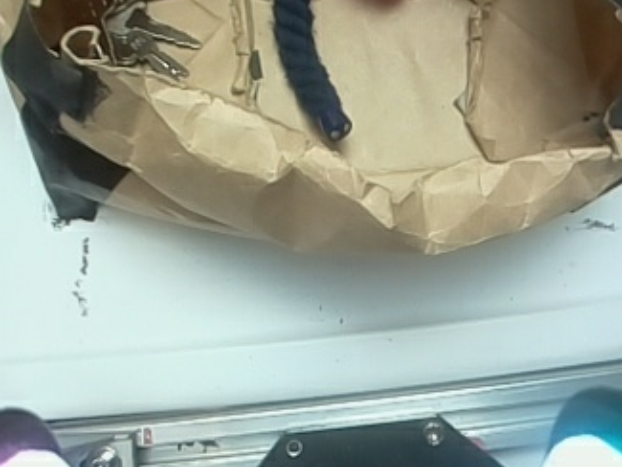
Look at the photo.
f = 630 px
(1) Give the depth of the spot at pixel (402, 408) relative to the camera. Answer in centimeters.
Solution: Around 30.2 centimeters.
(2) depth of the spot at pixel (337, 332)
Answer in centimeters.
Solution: 30.3 centimeters.
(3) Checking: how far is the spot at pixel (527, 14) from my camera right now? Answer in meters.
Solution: That's 0.288 meters.
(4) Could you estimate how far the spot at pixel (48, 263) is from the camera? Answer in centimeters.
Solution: 30.6 centimeters or so.
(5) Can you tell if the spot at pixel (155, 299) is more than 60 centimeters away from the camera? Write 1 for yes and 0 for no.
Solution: 0
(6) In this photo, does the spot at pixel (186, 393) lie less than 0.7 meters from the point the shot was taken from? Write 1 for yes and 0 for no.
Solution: 1
